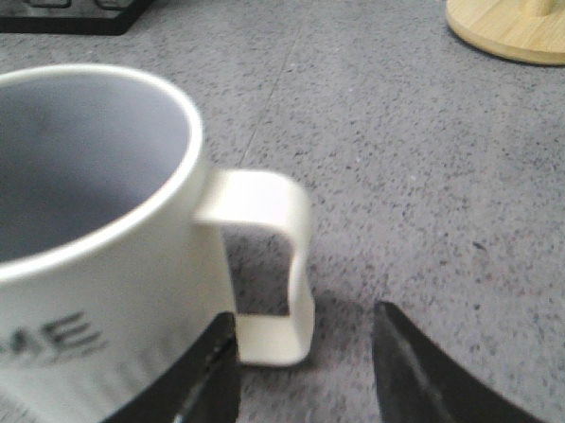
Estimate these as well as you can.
If you ran a tape measure from the lens to each object, which of the ribbed white HOME cup at [120, 175] or the wooden mug tree at [543, 32] would give the larger reading? Format: JSON
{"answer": "the wooden mug tree"}
Suppose someone insists the ribbed white HOME cup at [120, 175] is not closer to the camera than the wooden mug tree at [543, 32]. Are they right or wrong? Format: JSON
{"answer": "wrong"}
If you scatter-plot the objects' pixel coordinates on matplotlib's default y-up axes without inverting them, which of the ribbed white HOME cup at [120, 175] or the wooden mug tree at [543, 32] is plotted lower? Format: JSON
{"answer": "the wooden mug tree"}
Is pulling the ribbed white HOME cup at [120, 175] to the right in the photo a way to move it away from the wooden mug tree at [543, 32]? Format: JSON
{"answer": "no"}
Does nudging the wooden mug tree at [543, 32] toward the left edge of the picture mean closing in on the ribbed white HOME cup at [120, 175] sideways? Format: JSON
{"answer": "yes"}
